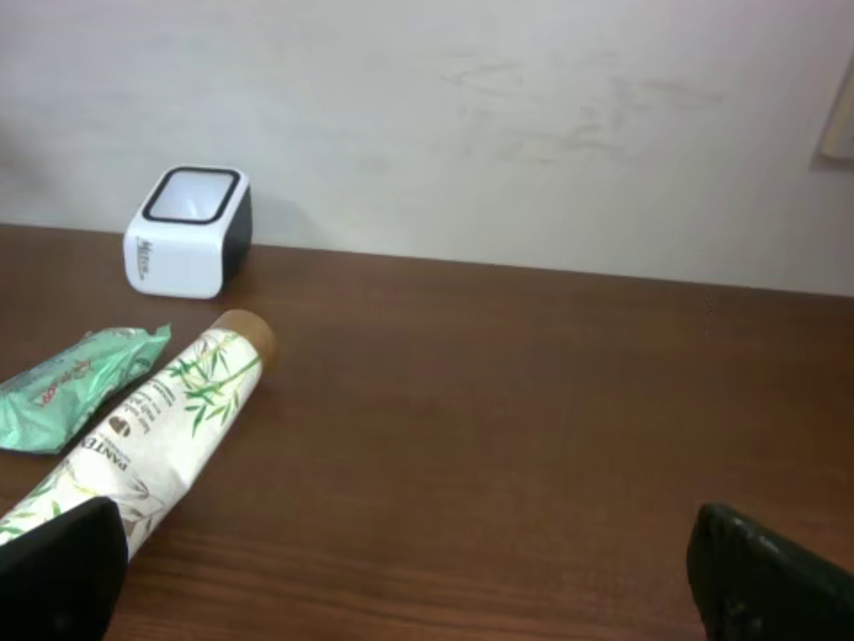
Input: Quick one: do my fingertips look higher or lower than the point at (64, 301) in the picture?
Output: In the picture, the fingertips appear lower than the point at (64, 301).
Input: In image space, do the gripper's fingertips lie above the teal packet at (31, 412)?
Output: No.
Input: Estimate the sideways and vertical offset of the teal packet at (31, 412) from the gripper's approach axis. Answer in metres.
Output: Go 0.212 metres to the left and 0.112 metres down.
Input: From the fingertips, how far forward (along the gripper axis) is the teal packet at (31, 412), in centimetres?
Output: About 19.9 centimetres along the axis.
